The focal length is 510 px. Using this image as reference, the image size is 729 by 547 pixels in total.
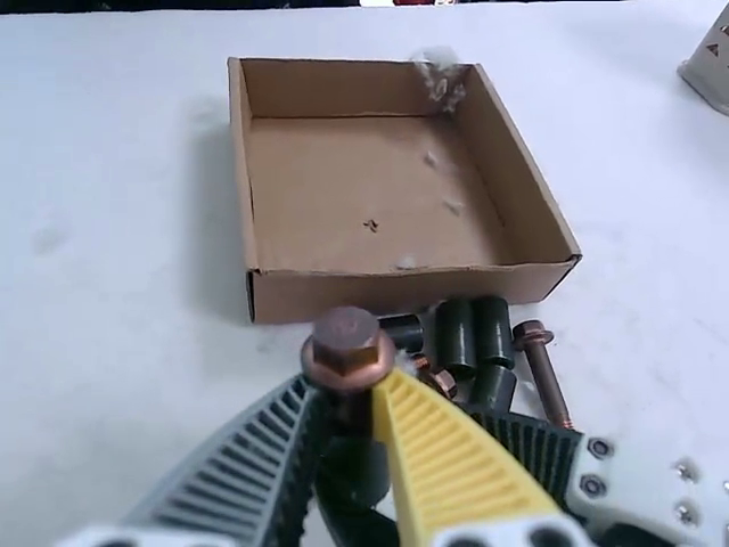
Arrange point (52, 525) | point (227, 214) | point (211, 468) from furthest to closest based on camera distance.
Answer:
point (227, 214), point (52, 525), point (211, 468)

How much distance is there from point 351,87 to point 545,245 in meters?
0.165

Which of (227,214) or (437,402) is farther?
(227,214)

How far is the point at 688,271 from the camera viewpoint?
0.307 metres

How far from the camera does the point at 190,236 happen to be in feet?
0.949

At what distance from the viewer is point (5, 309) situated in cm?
25.0

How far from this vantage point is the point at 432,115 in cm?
37.3

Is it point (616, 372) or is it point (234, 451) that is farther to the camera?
point (616, 372)

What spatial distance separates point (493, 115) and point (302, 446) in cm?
28.7

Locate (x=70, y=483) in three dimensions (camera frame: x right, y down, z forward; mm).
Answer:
(-122, 87, 213)

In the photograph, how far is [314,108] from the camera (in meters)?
0.352

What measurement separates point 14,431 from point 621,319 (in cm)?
30.0

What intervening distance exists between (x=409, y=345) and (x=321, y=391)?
0.141m

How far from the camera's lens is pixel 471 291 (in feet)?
0.866

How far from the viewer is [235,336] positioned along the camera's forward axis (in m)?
0.257

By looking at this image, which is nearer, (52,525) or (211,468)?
(211,468)

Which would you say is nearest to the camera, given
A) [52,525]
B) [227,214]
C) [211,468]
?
[211,468]

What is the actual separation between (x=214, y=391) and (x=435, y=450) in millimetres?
169

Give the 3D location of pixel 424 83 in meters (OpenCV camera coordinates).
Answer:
(0.040, -0.129, 0.353)

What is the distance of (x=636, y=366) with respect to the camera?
0.271 m

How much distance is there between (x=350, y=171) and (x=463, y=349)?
0.483ft

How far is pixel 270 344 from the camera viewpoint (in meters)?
0.257

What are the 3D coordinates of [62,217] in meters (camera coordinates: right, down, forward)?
(-0.168, -0.031, 0.286)
